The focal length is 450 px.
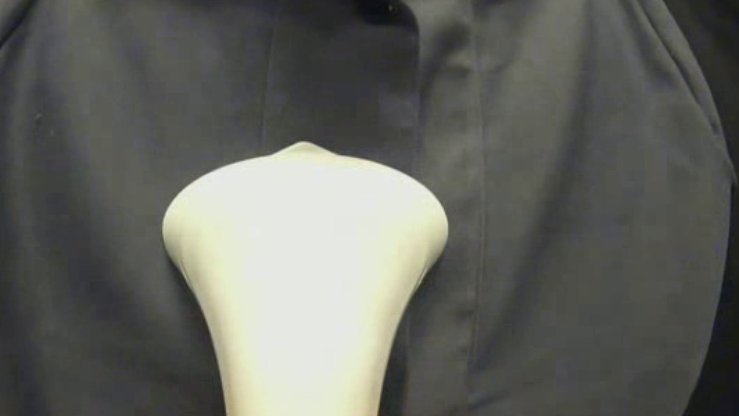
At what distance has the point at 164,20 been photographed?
0.611 feet

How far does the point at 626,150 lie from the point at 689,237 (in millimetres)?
68

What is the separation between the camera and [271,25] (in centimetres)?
19.2

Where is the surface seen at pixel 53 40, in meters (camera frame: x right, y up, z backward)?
(-0.158, 0.105, -0.179)

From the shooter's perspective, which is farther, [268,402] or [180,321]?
[180,321]

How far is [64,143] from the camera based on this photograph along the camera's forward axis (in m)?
0.174

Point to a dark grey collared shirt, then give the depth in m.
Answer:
(124, 143), 0.178 m

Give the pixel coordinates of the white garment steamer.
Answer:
[304, 309]

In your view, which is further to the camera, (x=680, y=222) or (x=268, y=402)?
(x=680, y=222)

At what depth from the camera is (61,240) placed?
0.556ft

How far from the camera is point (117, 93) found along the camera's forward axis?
181 mm

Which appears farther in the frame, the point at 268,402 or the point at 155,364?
the point at 155,364

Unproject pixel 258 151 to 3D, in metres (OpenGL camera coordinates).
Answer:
(-0.047, 0.028, -0.190)

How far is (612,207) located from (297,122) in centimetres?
16.4

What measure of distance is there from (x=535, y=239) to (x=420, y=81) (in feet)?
0.330

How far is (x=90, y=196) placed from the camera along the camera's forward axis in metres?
0.171

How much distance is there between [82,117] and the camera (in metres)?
0.177

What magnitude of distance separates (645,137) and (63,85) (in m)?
0.306

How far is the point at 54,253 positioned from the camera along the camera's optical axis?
16.9cm
